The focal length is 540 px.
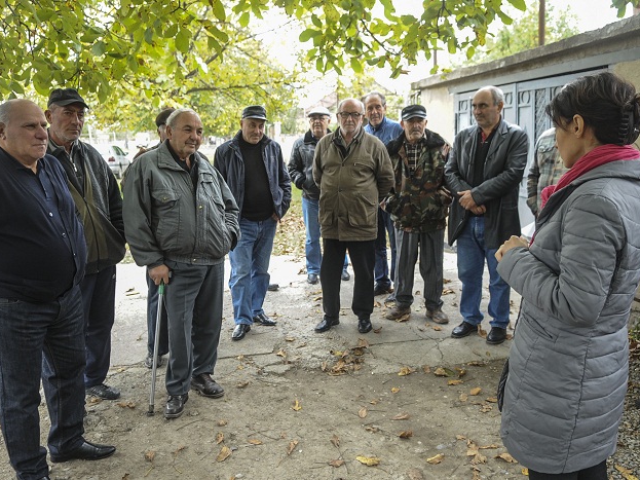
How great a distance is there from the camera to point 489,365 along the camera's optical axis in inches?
184

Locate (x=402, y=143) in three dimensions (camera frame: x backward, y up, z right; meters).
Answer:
(-5.66, 1.01, 0.86)

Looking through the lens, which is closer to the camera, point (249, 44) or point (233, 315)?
point (233, 315)

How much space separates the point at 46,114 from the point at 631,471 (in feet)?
14.3

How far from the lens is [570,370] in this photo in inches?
75.9

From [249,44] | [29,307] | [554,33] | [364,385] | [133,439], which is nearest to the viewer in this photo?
[29,307]

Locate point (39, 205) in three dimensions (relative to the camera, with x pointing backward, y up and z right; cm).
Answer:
(-292, 19, -151)

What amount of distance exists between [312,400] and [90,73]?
10.3 feet

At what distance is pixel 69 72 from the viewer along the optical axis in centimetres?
426

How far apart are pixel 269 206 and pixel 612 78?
158 inches

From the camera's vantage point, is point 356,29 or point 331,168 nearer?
point 356,29

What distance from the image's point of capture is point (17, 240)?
2859 mm

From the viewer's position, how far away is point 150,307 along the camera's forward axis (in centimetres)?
457

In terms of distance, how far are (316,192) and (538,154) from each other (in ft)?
9.45

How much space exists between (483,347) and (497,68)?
4.75m

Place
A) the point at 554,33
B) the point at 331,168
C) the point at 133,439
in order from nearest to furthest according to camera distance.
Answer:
the point at 133,439 < the point at 331,168 < the point at 554,33

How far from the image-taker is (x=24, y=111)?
9.43 feet

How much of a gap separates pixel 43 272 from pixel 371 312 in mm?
3302

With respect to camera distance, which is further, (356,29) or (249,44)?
(249,44)

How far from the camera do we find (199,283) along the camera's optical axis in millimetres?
3952

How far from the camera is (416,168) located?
18.2 ft

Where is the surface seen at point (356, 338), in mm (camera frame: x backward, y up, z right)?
(-5312, -970, 364)

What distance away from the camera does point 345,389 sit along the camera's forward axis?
4304 mm
